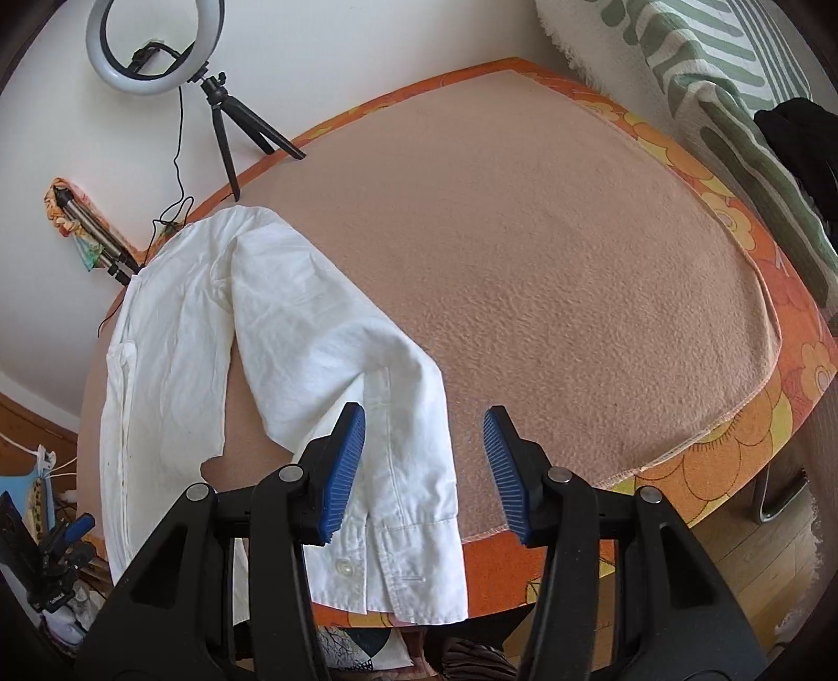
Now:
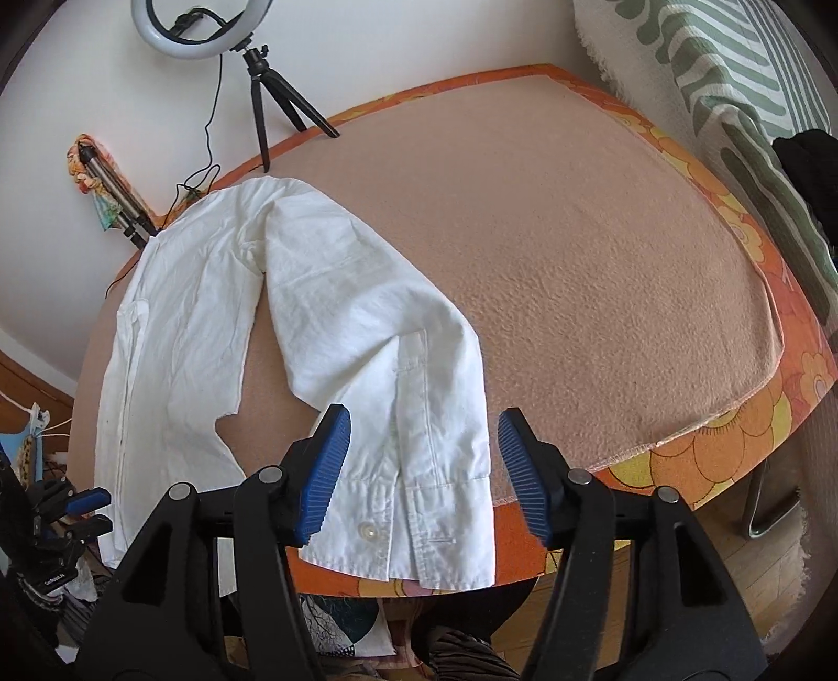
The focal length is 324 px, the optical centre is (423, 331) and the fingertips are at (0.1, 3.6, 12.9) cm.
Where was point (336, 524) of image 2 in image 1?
[316, 561]
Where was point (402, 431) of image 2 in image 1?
[367, 474]
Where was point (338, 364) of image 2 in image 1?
[306, 407]
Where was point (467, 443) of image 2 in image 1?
[431, 485]
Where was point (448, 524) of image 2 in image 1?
[417, 563]
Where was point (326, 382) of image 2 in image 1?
[297, 426]
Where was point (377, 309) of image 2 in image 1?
[337, 351]
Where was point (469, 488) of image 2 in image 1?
[436, 530]
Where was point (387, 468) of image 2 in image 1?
[357, 509]
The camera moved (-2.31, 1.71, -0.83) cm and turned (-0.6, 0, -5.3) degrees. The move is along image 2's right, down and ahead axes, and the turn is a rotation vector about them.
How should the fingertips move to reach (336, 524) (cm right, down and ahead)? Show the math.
Same point in image 1: (316, 561)
Lens distortion: too large to triangulate
Depth: about 15.3 cm
Right of the camera: about -4.9 cm
Down from the camera: about 10.8 cm
From the fingertips = (right, down, depth) - fingertips = (-4.9, 10.8, 15.3) - (0.1, 3.6, 12.9) = (-5.0, 7.2, 2.4) cm
Between the fingers? no
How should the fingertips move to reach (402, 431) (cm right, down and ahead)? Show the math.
Same point in image 1: (367, 474)
Lens distortion: small
Corrected for the turn = (367, 474) rotated by (0.6, 0, 5.3) degrees = (354, 464)
Parallax in x = 354 - 402 = -48 px
Pixels from centre = 354 - 423 = -69 px
Depth = (focal length * move right - pixels from centre * move ahead) / parallax = (324 * (-2.31) - (-69) * (-0.83)) / (-48) = (-748.44 - 57.27) / (-48) = -805.71 / (-48) = 16.8 cm
Right of the camera: about -1.1 cm
Down from the camera: about 5.4 cm
From the fingertips = (right, down, depth) - fingertips = (-1.1, 5.4, 16.8) - (0.1, 3.6, 12.9) = (-1.2, 1.8, 3.9) cm
Between the fingers? no
